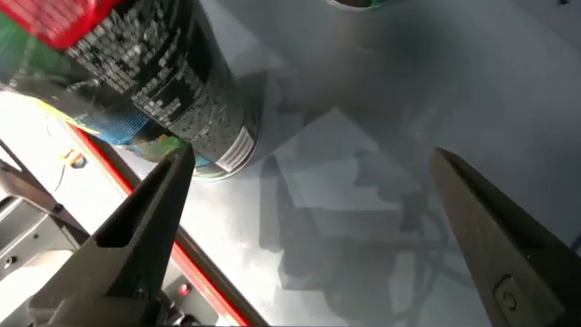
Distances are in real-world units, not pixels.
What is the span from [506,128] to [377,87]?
3.63 inches

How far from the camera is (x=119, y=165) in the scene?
21.9 cm

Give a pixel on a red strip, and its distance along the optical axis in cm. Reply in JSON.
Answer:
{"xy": [112, 168], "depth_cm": 21.8}

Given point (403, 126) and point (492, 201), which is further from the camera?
point (403, 126)

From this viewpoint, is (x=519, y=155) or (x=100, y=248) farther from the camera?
(x=519, y=155)

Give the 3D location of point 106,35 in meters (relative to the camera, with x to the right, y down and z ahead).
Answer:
(-0.045, -0.032, 0.076)

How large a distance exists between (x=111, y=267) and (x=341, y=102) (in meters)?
0.180

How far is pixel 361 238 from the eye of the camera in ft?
0.641

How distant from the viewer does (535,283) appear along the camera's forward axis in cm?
6.7

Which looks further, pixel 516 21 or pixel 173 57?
pixel 516 21

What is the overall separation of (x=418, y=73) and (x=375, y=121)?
5.0cm

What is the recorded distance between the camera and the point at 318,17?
0.235 meters

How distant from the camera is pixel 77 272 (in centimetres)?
6.8

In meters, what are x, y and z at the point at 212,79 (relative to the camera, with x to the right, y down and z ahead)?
(-0.031, -0.034, 0.125)

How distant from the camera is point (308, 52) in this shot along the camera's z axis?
228 millimetres

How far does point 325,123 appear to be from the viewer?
0.214 metres

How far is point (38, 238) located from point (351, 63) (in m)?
0.368

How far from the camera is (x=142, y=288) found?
78mm
